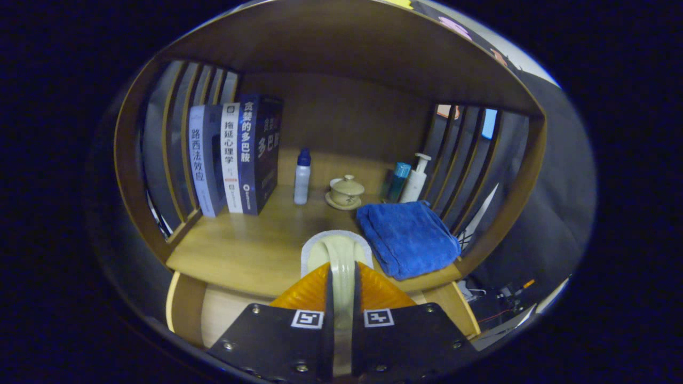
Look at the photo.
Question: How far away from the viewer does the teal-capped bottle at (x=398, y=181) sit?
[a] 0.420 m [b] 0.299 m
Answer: [a]

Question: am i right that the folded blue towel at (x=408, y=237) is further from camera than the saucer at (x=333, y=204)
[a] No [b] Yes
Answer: [a]

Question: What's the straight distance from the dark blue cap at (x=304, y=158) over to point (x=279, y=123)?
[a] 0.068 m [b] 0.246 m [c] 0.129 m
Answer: [c]

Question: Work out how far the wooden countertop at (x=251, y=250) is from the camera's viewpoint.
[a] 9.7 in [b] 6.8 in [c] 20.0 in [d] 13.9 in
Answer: [a]

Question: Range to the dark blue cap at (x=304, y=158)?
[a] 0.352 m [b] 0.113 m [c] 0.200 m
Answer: [a]

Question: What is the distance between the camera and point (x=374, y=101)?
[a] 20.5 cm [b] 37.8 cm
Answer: [b]

